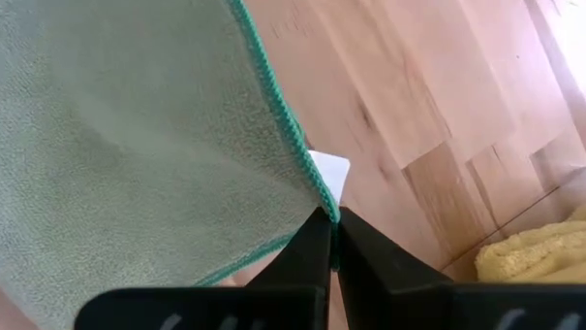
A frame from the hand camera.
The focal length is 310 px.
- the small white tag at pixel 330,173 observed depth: 8.1 inches.
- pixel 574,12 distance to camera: 8.6 inches.
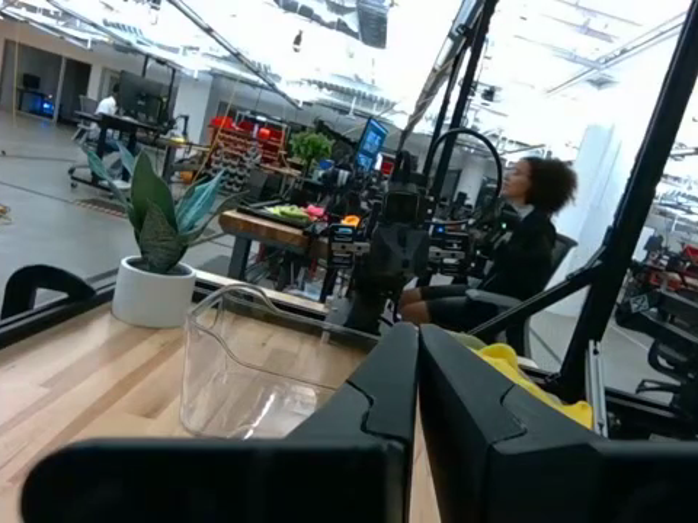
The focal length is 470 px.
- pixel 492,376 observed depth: 2.9 inches.
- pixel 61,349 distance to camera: 21.0 inches.
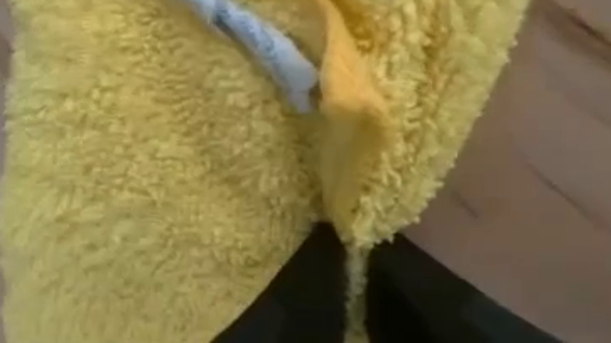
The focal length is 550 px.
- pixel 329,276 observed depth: 3.1 inches.
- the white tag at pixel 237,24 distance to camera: 4.3 inches.
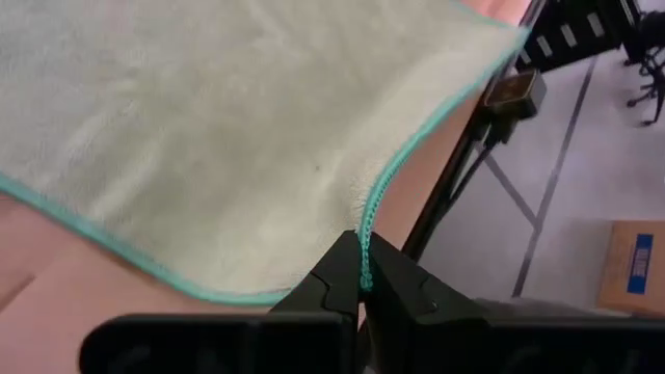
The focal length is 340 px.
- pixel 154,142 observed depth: 7.6 inches.
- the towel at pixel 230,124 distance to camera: 8.5 inches.
